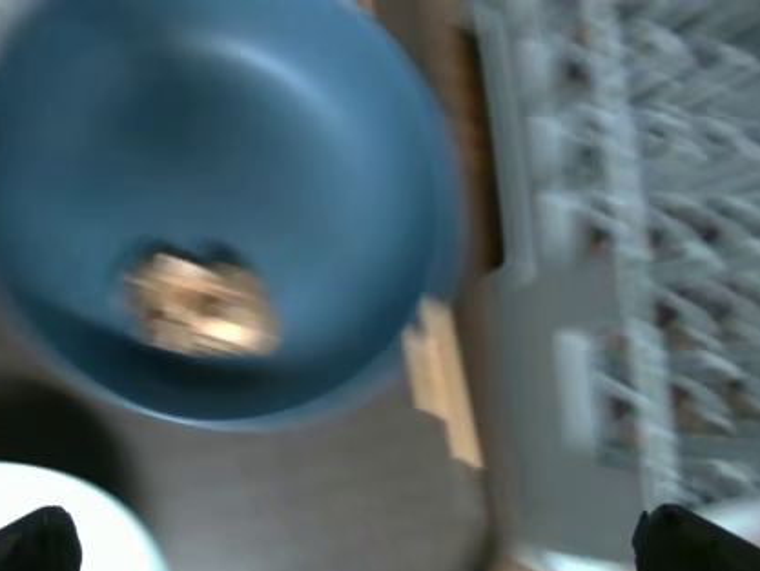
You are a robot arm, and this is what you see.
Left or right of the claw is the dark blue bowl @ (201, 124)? Confirmed: left.
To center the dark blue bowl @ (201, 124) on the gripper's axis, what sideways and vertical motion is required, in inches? It's 3.0 inches to the left and 1.4 inches up.
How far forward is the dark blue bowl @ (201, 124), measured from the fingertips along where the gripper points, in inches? That'd be 8.8 inches.
